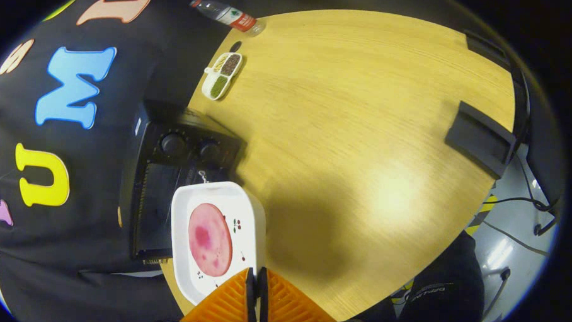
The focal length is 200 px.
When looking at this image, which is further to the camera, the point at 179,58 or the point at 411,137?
the point at 179,58

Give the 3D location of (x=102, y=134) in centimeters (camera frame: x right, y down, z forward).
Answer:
(-59.2, -13.2, 45.5)

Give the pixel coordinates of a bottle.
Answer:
(226, 14)

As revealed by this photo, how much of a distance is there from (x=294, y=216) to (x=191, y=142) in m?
0.201

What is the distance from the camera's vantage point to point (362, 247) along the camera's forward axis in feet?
0.676

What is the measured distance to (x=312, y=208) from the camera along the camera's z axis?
0.262m

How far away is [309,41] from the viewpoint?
316mm

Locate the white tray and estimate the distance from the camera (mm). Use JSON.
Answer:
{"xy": [185, 254], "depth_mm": 203}

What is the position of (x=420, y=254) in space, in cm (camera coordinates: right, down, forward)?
(15.1, 10.6, 16.0)

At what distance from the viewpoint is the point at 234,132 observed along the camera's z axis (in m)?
0.406

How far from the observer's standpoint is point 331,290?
0.210 metres

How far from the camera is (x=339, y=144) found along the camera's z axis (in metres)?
0.255

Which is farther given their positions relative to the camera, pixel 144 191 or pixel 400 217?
pixel 144 191

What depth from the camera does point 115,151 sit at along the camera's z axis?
1.694 ft

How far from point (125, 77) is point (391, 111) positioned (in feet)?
2.327

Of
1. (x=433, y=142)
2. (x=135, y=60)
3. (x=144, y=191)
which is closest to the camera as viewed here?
(x=433, y=142)

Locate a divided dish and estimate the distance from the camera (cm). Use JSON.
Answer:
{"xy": [223, 74], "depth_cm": 44.1}

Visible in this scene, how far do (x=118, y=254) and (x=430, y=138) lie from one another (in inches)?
46.14

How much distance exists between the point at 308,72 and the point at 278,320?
0.354 m

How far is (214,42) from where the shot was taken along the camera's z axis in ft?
1.966
